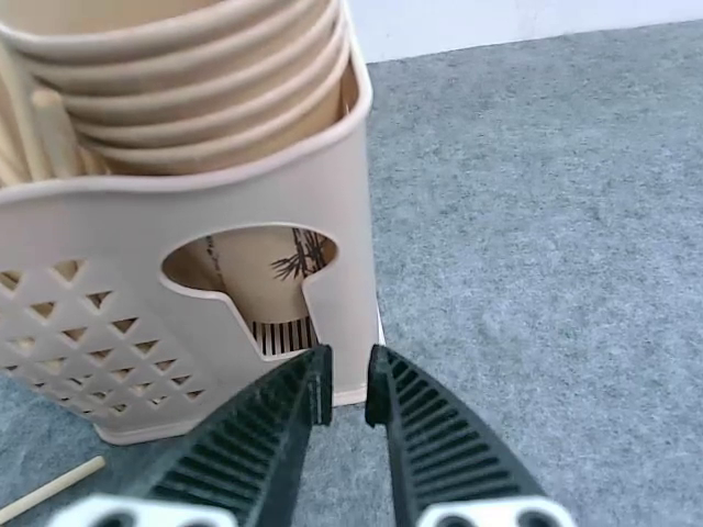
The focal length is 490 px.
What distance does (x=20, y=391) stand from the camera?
0.831 ft

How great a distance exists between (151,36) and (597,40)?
1.543 feet

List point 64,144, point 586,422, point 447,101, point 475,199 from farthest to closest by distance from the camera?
point 447,101 → point 475,199 → point 586,422 → point 64,144

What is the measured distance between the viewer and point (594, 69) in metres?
0.417

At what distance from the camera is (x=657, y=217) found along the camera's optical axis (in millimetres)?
300

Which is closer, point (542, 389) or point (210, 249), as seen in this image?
point (210, 249)

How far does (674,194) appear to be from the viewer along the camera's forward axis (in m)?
0.312

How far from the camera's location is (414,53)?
45.4cm

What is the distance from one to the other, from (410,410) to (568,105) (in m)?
0.353

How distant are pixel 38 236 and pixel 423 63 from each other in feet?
1.293

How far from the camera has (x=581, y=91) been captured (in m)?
0.397

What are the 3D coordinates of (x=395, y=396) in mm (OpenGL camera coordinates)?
(7, -29, -108)

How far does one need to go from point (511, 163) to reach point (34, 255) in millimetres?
296

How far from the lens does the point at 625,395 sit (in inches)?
8.97

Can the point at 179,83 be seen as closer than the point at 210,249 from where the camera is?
Yes

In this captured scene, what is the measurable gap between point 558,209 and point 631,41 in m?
0.241

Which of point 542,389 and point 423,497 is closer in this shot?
point 423,497

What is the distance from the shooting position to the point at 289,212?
11.9 centimetres

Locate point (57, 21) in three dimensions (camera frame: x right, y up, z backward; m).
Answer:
(-0.070, 0.055, -0.113)

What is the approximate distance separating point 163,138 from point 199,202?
1.6 cm

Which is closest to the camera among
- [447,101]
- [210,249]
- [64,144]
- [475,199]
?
[64,144]

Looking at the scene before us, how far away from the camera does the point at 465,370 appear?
24.2cm

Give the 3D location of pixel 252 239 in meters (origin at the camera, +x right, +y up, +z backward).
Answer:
(-0.031, 0.007, -0.136)
